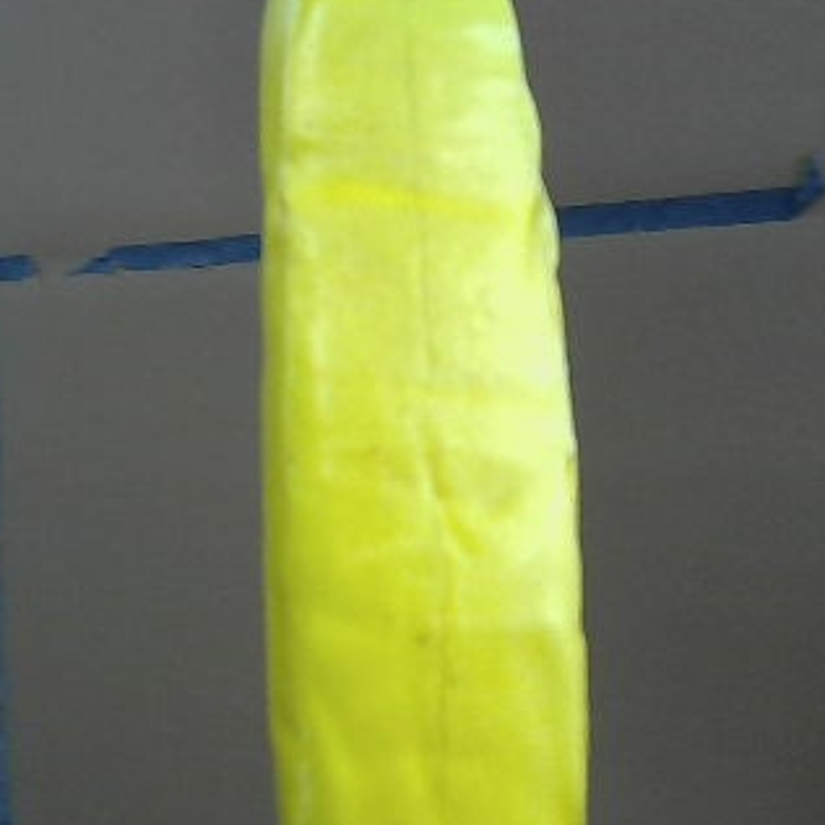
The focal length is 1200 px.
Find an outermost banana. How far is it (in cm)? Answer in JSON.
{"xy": [428, 646], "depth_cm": 11.9}
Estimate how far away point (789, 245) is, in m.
0.367
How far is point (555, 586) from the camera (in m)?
0.122
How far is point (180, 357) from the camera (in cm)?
44.8
